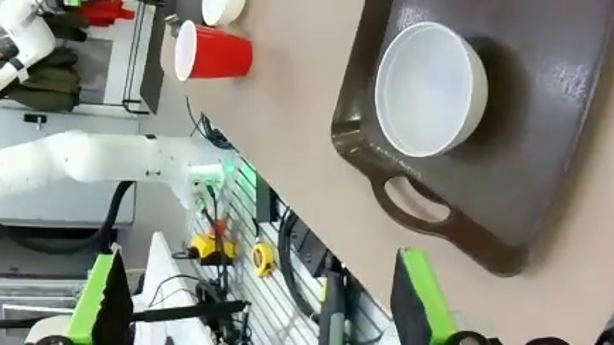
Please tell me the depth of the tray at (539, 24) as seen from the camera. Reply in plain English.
It's 36 cm away.

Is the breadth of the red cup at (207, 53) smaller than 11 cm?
Yes

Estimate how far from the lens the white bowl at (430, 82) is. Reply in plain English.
It's 45 cm away.

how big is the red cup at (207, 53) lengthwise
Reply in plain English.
Estimated 13 cm.

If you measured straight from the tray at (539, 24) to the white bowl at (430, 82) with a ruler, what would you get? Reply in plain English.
My estimate is 12 cm.

